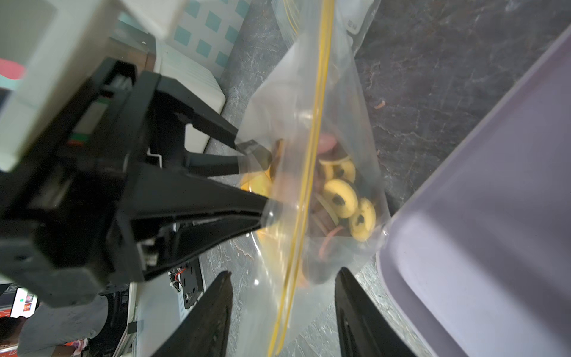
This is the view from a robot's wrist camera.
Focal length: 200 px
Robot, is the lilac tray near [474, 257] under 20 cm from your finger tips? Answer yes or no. Yes
